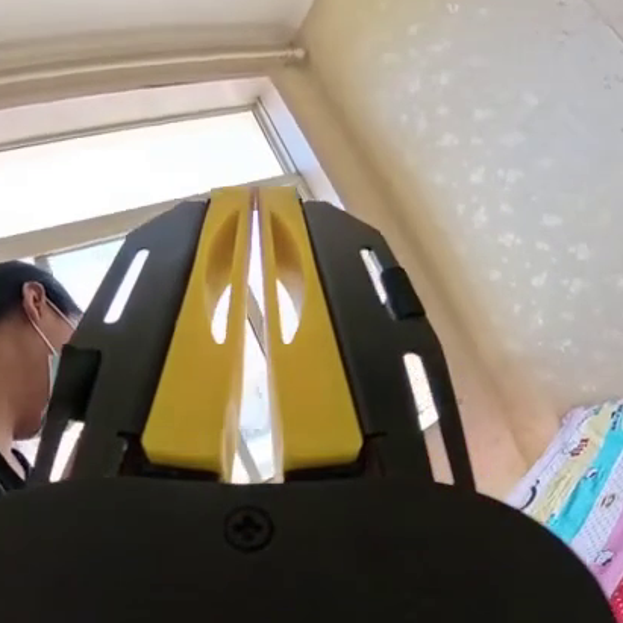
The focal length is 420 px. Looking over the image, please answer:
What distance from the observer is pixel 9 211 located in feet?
5.814

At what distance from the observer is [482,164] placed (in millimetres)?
1815

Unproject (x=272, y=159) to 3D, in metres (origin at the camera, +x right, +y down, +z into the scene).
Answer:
(-0.233, -0.919, 2.472)

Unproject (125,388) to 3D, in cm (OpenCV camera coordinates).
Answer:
(-3.1, 1.4, 6.9)

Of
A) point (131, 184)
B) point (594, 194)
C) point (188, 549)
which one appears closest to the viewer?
point (188, 549)

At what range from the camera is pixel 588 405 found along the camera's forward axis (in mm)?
1793

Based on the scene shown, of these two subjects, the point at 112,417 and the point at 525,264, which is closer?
the point at 112,417

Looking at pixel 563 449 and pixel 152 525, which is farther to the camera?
pixel 563 449

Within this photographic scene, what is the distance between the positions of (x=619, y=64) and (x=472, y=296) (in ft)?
4.301

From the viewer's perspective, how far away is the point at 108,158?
6.738 ft

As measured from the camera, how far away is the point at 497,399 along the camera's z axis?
7.420 feet

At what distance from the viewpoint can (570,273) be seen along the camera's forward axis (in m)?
1.683

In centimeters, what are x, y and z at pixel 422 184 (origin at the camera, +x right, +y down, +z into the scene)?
(59.9, -64.4, 214.8)

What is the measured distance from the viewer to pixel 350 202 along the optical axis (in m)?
2.286

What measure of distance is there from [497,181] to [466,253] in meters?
0.430

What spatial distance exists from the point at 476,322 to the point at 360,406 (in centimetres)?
231.3

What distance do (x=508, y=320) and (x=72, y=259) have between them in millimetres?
2170

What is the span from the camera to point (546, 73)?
4.504 feet

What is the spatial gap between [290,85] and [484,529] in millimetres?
2742

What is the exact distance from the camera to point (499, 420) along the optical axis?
2.228 m

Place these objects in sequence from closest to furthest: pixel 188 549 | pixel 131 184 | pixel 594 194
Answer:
1. pixel 188 549
2. pixel 594 194
3. pixel 131 184

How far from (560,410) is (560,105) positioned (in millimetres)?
1396
